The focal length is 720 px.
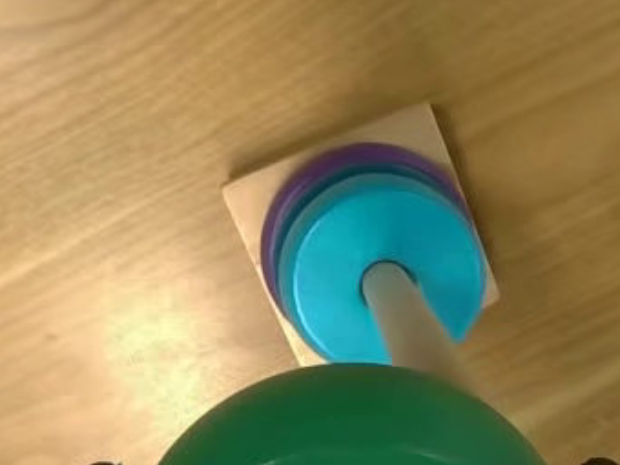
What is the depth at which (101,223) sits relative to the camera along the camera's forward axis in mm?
288

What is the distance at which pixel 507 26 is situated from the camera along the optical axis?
277 mm

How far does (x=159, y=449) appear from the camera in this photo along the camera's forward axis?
30.7cm

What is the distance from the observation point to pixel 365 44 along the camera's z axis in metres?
0.277

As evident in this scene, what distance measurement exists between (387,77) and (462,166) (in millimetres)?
47

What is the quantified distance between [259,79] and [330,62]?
0.093 feet

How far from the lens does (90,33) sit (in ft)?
0.899

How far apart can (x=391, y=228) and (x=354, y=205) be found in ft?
0.044

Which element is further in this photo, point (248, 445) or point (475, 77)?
point (475, 77)

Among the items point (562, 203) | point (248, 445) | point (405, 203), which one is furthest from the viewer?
point (562, 203)

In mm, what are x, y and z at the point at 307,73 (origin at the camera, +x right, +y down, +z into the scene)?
(-1, -62, 279)

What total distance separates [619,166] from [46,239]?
0.234 meters

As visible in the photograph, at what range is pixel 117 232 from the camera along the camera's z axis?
289 mm

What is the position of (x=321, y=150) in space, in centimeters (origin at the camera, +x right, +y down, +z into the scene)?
(0.5, -3.1, 27.1)

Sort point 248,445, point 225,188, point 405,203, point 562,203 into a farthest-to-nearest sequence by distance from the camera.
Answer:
point 562,203
point 225,188
point 405,203
point 248,445

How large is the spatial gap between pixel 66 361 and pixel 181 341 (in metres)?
0.048

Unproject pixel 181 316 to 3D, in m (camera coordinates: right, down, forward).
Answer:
(-0.053, 0.035, 0.296)

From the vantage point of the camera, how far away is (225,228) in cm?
29.0

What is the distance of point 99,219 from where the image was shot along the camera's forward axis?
0.288 meters

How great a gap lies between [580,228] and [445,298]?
10.5 centimetres

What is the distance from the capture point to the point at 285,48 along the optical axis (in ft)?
0.908

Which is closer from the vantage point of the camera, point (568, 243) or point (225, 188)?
point (225, 188)

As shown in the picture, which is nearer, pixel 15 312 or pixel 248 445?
pixel 248 445
